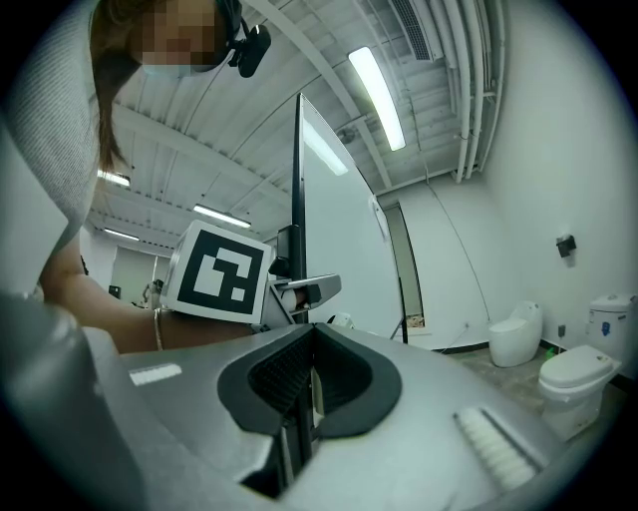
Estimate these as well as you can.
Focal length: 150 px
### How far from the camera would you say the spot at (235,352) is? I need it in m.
0.063 metres

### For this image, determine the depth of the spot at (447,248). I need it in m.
1.669 metres

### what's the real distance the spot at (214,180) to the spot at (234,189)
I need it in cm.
34.8 centimetres

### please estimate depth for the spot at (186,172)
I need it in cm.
160.4 centimetres

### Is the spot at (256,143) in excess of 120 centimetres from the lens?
yes

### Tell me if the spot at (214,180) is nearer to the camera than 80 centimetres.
no

